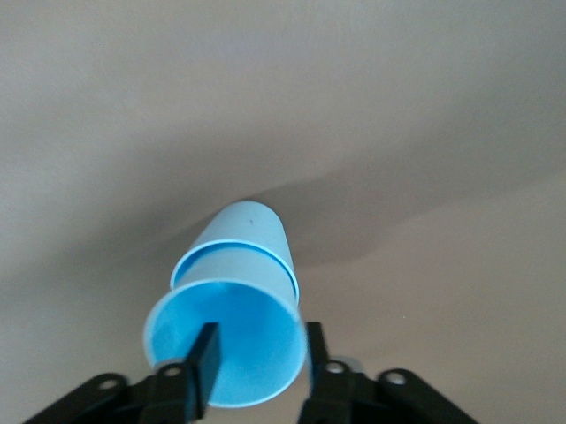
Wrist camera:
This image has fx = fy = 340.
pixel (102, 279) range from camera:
301 millimeters
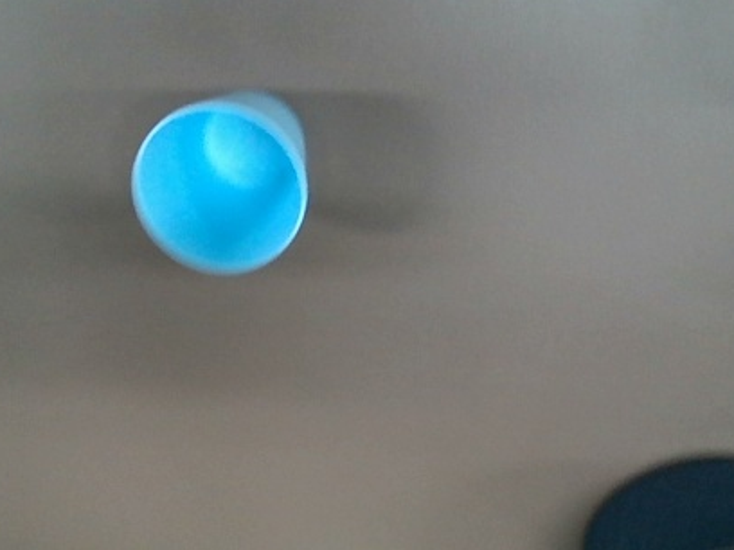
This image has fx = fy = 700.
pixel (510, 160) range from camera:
383 millimeters
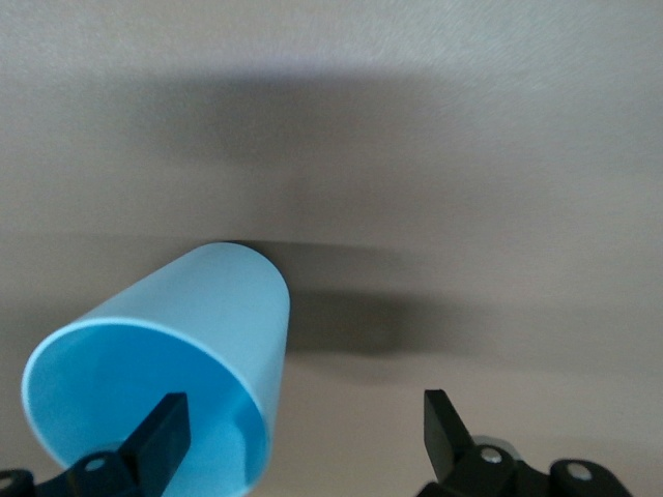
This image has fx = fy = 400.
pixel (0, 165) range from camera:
186 millimeters
